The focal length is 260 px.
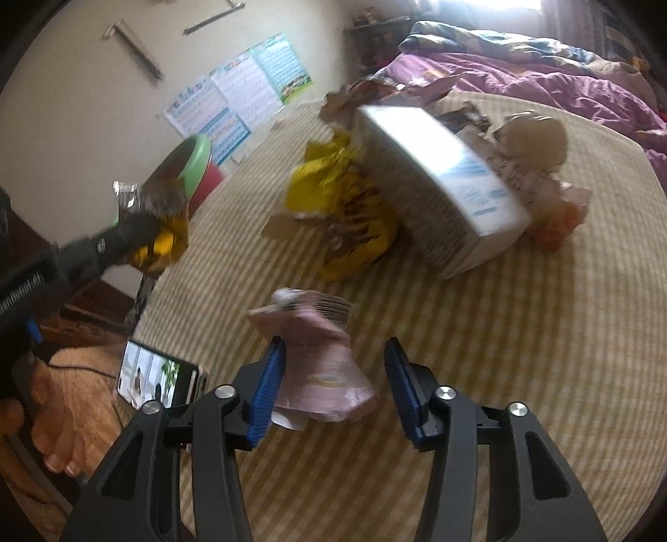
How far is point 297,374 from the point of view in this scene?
4.56 inches

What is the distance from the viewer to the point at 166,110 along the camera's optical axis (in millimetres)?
1013

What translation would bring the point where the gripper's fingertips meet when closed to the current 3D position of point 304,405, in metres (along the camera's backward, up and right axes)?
(0.023, -0.020, -0.015)

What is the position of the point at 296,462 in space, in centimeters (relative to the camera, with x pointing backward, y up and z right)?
(-12.1, -10.6, -2.2)

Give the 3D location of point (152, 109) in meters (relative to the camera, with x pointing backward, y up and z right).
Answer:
(-0.944, 0.991, -1.051)

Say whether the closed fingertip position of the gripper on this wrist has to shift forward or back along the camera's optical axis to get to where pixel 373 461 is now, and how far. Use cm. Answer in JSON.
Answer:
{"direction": "back", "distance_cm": 2.1}

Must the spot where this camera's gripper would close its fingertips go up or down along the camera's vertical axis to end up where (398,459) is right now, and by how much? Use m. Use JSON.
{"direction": "down", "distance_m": 0.054}

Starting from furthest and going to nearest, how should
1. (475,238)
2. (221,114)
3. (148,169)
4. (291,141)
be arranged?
1. (221,114)
2. (148,169)
3. (291,141)
4. (475,238)

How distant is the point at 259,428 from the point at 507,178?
0.563 ft

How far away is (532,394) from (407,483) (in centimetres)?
7.9

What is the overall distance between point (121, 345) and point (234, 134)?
1.464m

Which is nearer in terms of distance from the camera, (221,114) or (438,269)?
(438,269)

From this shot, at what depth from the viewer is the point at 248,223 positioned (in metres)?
0.239

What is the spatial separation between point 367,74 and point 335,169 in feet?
9.432

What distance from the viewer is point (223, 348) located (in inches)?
7.05

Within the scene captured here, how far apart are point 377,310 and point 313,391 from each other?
0.063 m

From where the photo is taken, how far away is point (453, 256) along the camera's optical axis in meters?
0.108

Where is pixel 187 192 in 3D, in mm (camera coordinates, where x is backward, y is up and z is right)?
(-263, 108, -179)

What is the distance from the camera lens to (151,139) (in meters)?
1.029

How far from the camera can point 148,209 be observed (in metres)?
0.112

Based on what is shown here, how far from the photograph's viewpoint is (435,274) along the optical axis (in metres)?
0.145

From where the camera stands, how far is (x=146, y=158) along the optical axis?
41.75 inches

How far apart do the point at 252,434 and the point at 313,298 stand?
7.1 centimetres

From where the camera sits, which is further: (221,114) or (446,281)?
(221,114)

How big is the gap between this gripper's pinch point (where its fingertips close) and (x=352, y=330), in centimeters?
2.3

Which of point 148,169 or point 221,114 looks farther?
point 221,114

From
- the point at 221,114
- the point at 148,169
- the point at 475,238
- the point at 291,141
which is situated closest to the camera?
the point at 475,238
